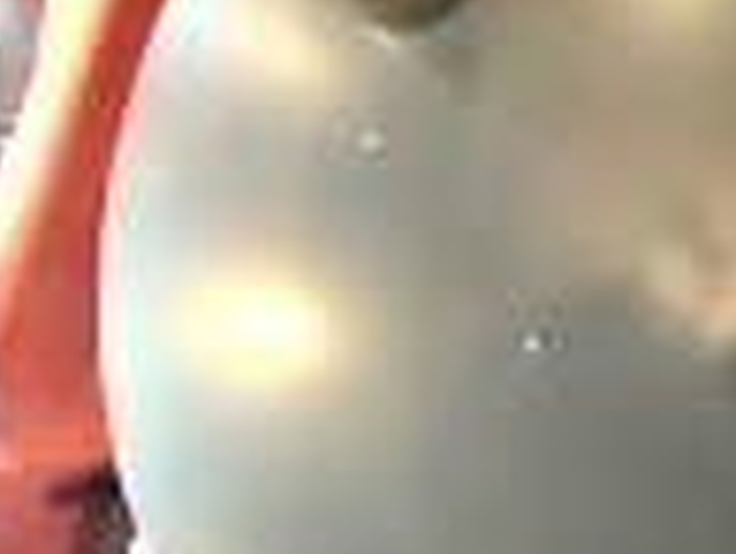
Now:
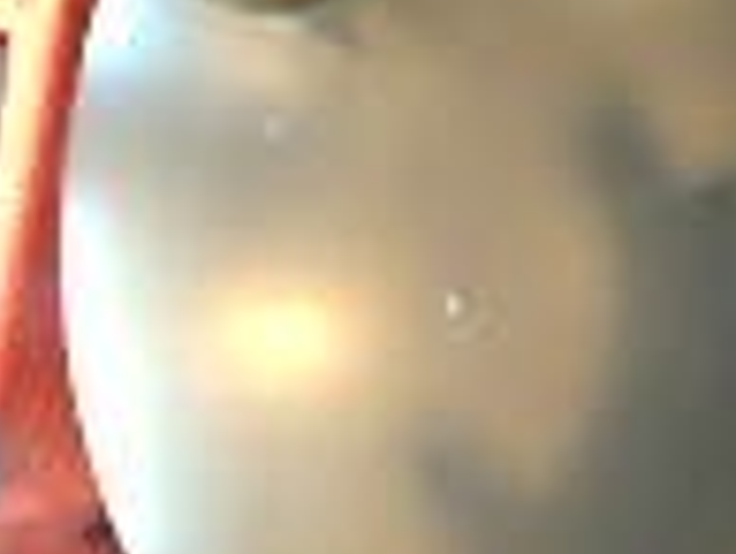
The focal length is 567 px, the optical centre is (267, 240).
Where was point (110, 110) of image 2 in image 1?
[188, 92]
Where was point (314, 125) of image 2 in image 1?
[402, 148]
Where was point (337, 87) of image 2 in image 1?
[433, 115]
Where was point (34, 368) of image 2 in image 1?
[30, 324]
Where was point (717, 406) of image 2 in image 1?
out of view
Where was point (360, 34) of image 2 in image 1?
[466, 67]
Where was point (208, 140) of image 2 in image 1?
[284, 141]
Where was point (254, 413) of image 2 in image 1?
[297, 417]
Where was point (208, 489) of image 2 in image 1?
[235, 483]
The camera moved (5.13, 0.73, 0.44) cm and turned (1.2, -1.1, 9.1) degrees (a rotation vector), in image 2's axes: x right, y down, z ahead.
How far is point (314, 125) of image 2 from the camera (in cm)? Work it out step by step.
In image 1: (402, 148)
Lens distortion: small
Corrected for the turn = (402, 148) rotated by (-1.2, 1.1, -9.1) degrees = (398, 139)
Parallax in x = 398 - 314 = 84 px
Pixels from centre = 398 - 267 = 131 px
Depth = (focal length × move right - pixels from centre × move ahead) / parallax = (567 × 5.13 - 131 × 0.44) / 84 = (2908.71 - 57.64) / 84 = 2851.07 / 84 = 33.9 cm
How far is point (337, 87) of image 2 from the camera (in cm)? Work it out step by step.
In image 1: (433, 115)
Lens distortion: small
Corrected for the turn = (433, 115) rotated by (-1.2, 1.1, -9.1) degrees = (423, 101)
Parallax in x = 423 - 337 = 86 px
Pixels from centre = 423 - 267 = 156 px
Depth = (focal length × move right - pixels from centre × move ahead) / parallax = (567 × 5.13 - 156 × 0.44) / 86 = (2908.71 - 68.64) / 86 = 2840.07 / 86 = 33.0 cm
